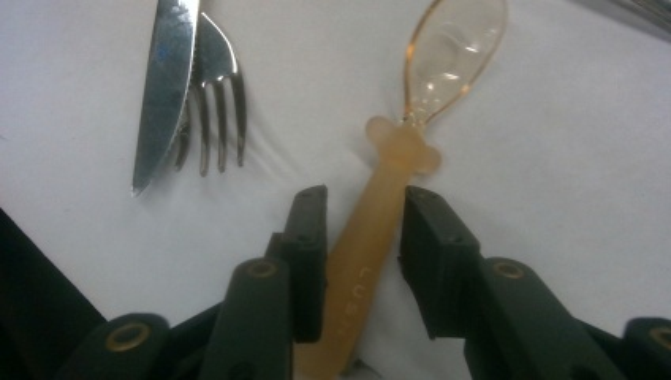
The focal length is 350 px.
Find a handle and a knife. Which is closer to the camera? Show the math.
Handle: pixel (356, 257), depth ≈ 8.4 cm
Knife: pixel (173, 37), depth ≈ 11.4 cm
Compare the depths: 8.4 < 11.4
Answer: handle
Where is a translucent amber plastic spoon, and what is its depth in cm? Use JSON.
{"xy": [458, 35], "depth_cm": 12.0}
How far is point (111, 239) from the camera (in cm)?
11.2
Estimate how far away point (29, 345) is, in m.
0.108
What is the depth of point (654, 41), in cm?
11.8
